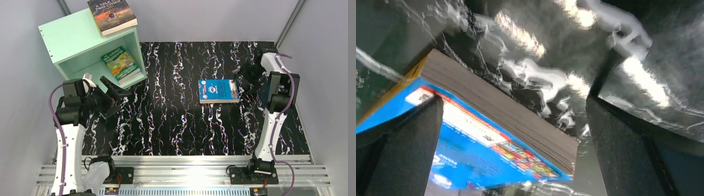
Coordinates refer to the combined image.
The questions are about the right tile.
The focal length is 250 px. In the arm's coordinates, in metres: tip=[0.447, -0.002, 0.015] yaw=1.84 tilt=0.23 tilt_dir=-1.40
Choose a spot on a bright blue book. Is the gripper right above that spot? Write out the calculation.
Bright blue book: at (473, 147)
Where the gripper would land: (518, 88)
Error right in the image ≈ -0.030 m
Error up in the image ≈ -0.056 m
Image right, in the arm's axes = (cos(yaw), sin(yaw)) = (cos(1.84), sin(1.84)) = (-0.266, 0.964)
Image up, in the arm's axes = (-sin(yaw), cos(yaw)) = (-0.964, -0.266)
Move = error right × image right + error up × image up = -0.030 × (-0.266, 0.964) + (-0.056) × (-0.964, -0.266) = (0.062, -0.014) m
Goal = tip + move = (0.447, -0.002) + (0.062, -0.014) = (0.509, -0.016) m
Distance to move = √(0.062² + (-0.014)²) = 0.064 m
Lined up (within 0.02 m)? 0.064 ≥ 0.02, so no
